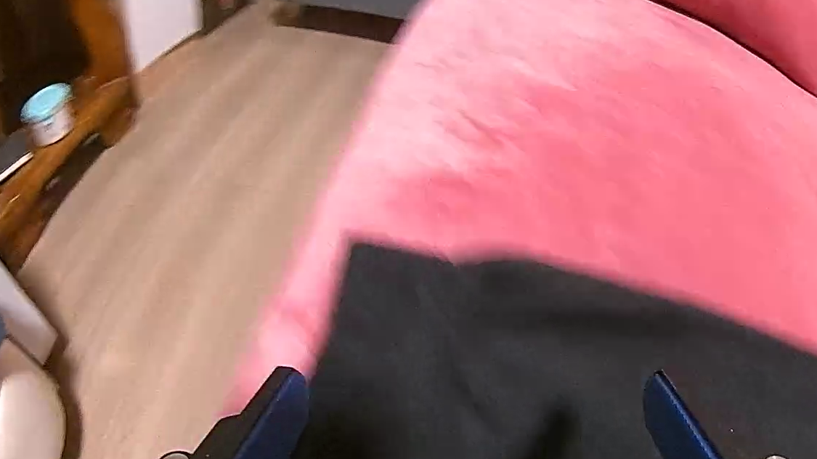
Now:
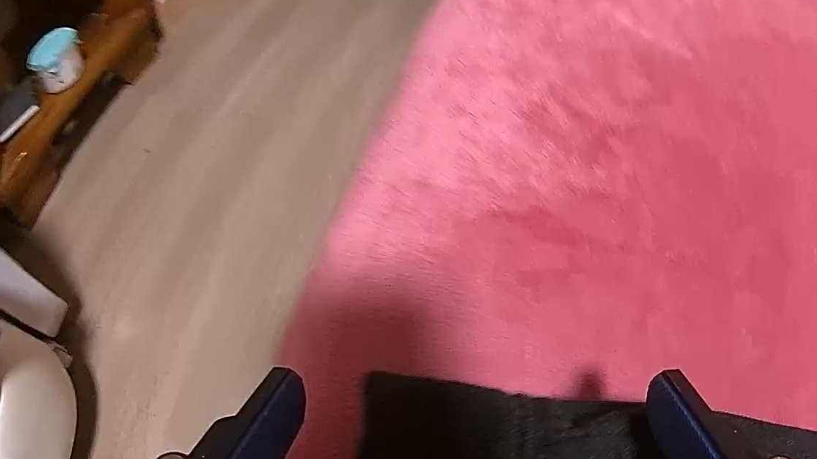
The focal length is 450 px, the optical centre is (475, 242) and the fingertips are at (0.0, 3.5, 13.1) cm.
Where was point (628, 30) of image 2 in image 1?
[525, 76]
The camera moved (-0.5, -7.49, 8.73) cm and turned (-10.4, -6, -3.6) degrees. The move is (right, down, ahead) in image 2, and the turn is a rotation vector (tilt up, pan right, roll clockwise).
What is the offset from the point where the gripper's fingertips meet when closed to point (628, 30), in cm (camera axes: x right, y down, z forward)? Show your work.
Match in image 1: (525, 76)
Lens distortion: too large to triangulate
Depth by eye ≈ 24.0 cm
Right of the camera ≈ 9.3 cm
Down from the camera ≈ -12.9 cm
Offset = (right, down, depth) − fingertips = (9.3, -12.9, 24.0) − (0.0, 3.5, 13.1) = (9.3, -16.4, 10.9) cm
Between the fingers? no
